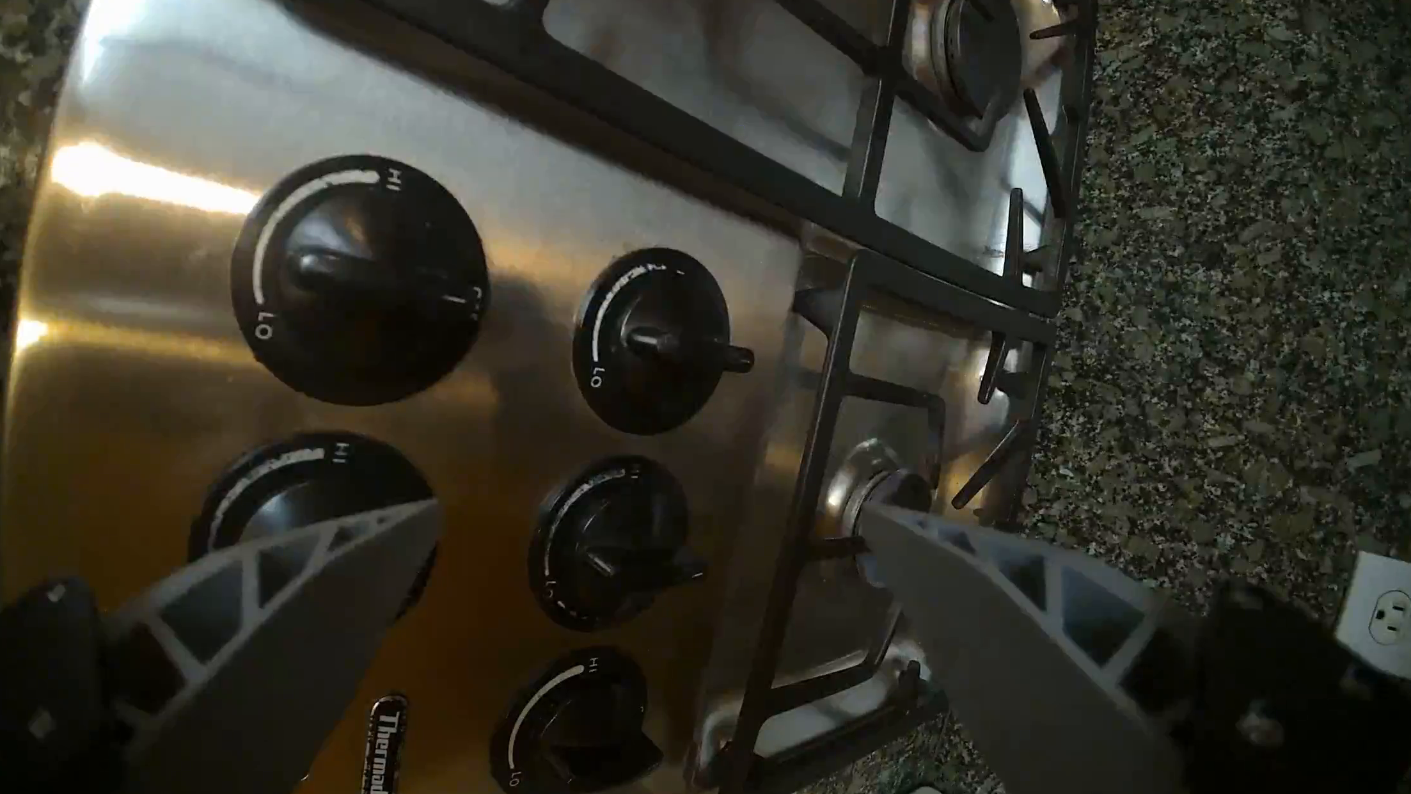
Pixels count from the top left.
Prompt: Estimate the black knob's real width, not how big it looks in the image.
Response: 0.067m

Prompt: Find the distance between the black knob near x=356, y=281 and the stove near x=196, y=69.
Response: 0.068m

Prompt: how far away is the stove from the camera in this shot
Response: 0.136m

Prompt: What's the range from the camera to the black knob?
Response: 0.142m

